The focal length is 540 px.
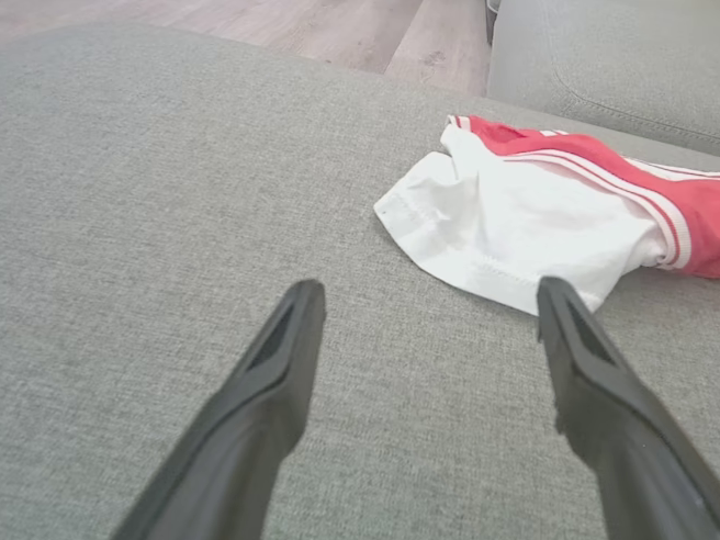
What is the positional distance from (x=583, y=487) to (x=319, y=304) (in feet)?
0.389

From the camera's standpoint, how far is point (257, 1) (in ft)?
5.340

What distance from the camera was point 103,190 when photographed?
9.71 inches

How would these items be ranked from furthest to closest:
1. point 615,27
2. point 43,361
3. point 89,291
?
point 615,27
point 89,291
point 43,361

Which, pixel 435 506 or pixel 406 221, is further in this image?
pixel 406 221

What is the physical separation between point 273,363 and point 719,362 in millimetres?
201

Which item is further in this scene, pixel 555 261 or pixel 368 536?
pixel 555 261

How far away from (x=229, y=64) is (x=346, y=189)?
174mm

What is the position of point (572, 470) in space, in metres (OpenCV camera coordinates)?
(0.069, 0.065, 0.168)

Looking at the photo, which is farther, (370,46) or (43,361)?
(370,46)

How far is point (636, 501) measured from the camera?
0.214 feet

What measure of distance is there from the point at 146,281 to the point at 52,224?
0.172 feet

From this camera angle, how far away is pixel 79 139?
277mm

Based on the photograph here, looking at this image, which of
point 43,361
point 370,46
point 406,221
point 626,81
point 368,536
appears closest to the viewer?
point 368,536

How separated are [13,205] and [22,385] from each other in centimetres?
9.4

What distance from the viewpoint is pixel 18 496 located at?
15.4cm

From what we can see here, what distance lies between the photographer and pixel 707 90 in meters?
0.570

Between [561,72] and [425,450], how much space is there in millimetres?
570

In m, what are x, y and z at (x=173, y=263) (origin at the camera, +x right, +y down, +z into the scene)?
(-0.071, -0.003, 0.217)

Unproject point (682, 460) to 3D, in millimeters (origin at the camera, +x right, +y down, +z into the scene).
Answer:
(41, 24, 63)

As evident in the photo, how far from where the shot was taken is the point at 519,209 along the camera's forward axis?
0.724 ft

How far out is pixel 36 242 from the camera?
0.221 m

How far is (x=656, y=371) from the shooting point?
19.8cm
